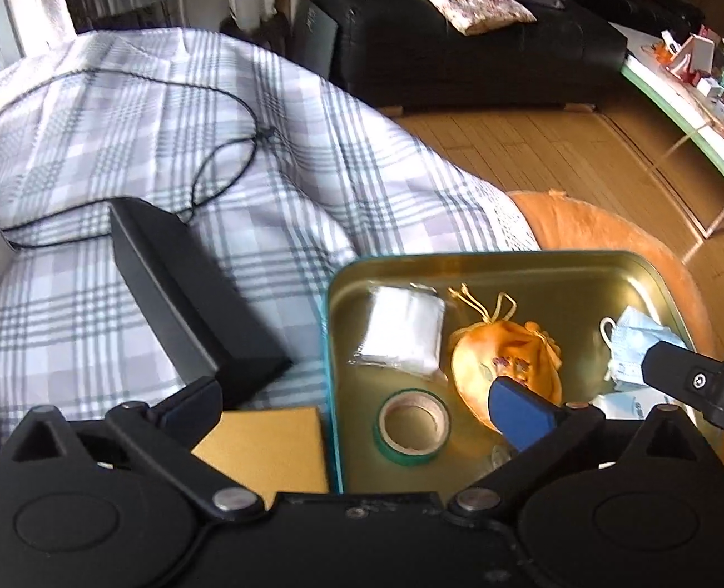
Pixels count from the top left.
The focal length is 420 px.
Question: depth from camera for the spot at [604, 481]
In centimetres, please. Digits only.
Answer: 5.8

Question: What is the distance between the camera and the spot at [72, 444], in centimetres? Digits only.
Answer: 6.6

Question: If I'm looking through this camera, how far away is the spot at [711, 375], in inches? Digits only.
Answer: 3.9

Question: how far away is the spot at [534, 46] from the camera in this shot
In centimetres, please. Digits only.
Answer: 91.9

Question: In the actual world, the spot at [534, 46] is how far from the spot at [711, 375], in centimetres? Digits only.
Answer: 113.6

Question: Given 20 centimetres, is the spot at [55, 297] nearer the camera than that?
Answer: No.

